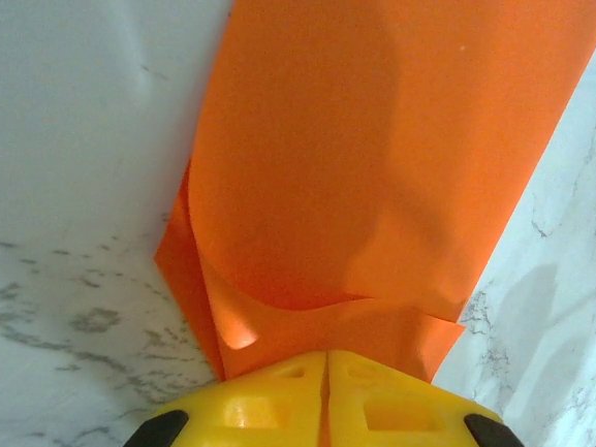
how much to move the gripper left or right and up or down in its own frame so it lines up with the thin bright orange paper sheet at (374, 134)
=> 0.9cm to the right, 5.4cm up
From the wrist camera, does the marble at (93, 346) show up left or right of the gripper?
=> left
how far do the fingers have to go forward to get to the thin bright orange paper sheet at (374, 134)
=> 0.8cm
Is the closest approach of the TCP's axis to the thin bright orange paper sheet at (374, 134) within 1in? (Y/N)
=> N
